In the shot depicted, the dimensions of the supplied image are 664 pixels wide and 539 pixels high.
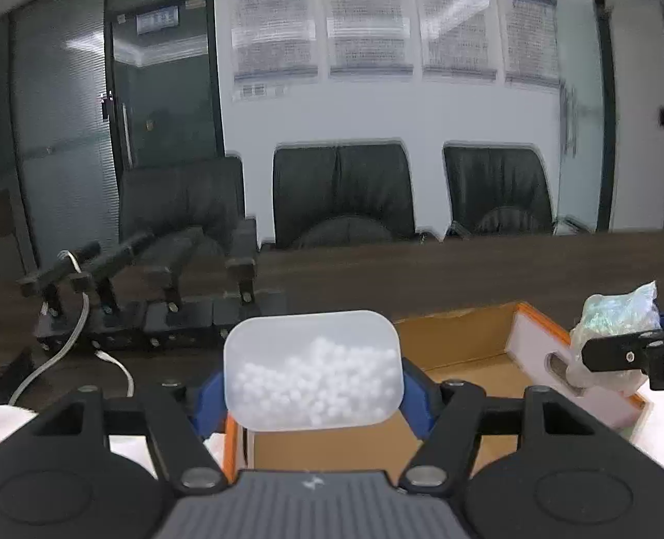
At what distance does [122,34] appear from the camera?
7.334 ft

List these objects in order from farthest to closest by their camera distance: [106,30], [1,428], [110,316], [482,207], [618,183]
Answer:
1. [618,183]
2. [106,30]
3. [482,207]
4. [110,316]
5. [1,428]

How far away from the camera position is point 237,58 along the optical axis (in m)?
2.378

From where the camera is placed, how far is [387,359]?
0.123 meters

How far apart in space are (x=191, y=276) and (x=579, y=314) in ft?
2.324

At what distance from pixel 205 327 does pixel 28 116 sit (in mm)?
3392

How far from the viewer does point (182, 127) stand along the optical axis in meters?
2.557

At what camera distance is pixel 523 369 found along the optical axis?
399 mm

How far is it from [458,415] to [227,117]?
280.4 centimetres

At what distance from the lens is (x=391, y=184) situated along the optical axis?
128.7cm

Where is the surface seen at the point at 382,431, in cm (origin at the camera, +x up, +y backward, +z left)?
(-15.2, -33.9, -4.8)

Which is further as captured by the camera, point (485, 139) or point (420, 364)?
point (485, 139)

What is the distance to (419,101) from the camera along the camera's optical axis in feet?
8.292

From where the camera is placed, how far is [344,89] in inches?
98.08

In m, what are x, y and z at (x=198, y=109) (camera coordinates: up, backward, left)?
(1.170, -2.516, 0.959)

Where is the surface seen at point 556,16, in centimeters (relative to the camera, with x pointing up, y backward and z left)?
(204.2, -222.8, -185.1)

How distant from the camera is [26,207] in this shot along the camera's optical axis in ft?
8.727

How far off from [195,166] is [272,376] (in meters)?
1.314

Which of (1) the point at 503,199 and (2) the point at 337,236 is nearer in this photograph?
(2) the point at 337,236

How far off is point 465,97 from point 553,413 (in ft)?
9.537

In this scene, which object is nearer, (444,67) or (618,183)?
(444,67)

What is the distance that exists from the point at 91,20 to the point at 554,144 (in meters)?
3.849

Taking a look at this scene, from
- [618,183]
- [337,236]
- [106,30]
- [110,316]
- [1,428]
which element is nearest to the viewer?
[1,428]
